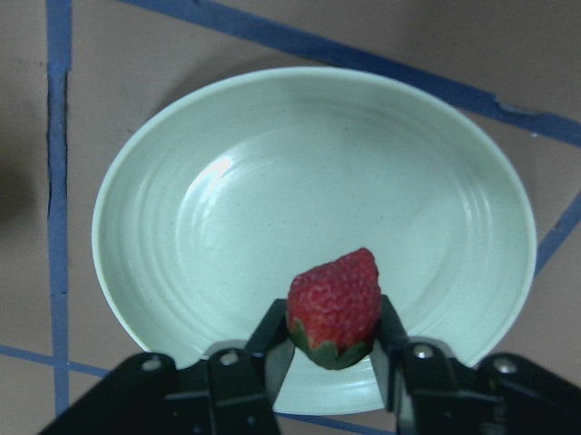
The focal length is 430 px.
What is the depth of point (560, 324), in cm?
23.7
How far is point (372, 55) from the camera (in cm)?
16.4
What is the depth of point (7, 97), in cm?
18.1
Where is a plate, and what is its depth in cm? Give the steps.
Pixel: (270, 172)
Edge pixels: (93, 217), (532, 215)
Apparent size = sqrt((532 - 93)**2 + (217 - 215)**2) = 439 px
Real size ~ 18.2 cm
Depth = focal length * real size / apparent size = 430 * 18.2 / 439 = 17.8 cm
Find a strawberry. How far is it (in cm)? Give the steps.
Pixel: (333, 301)
Edge pixels: (319, 265), (358, 360)
Apparent size = sqrt((358 - 319)**2 + (360 - 265)**2) = 103 px
Real size ~ 3.2 cm
Depth = focal length * real size / apparent size = 430 * 3.2 / 103 = 13.4 cm
